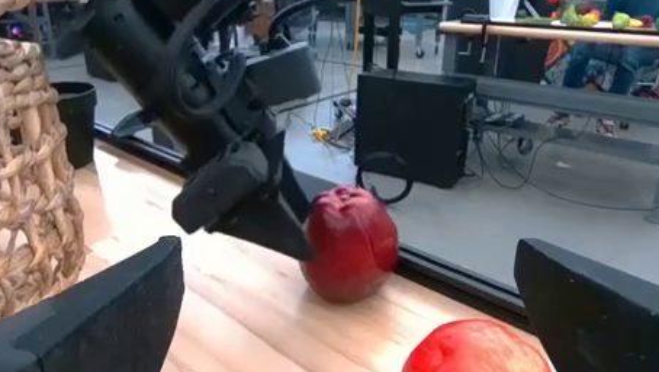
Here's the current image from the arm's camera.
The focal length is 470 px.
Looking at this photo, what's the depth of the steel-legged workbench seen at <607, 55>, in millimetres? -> 2647 mm
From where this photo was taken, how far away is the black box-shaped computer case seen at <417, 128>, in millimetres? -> 2747 mm
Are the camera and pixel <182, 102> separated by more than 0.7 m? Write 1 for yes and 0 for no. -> 0
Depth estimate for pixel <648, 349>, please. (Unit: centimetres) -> 7.3 cm
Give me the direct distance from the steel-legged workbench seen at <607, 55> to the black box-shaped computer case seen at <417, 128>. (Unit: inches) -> 44.4 in
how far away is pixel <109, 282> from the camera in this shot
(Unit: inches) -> 3.1 in
